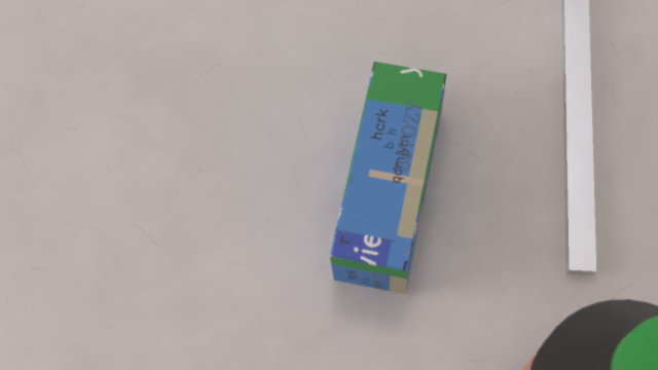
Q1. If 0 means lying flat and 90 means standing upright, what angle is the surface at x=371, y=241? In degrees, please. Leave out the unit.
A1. 0

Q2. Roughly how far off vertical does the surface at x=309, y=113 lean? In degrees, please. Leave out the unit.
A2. 90

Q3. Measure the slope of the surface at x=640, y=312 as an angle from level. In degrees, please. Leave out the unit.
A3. 60

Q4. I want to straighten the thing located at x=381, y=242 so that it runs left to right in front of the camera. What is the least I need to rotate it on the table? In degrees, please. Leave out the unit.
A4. 78

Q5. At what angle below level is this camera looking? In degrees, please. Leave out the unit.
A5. 69

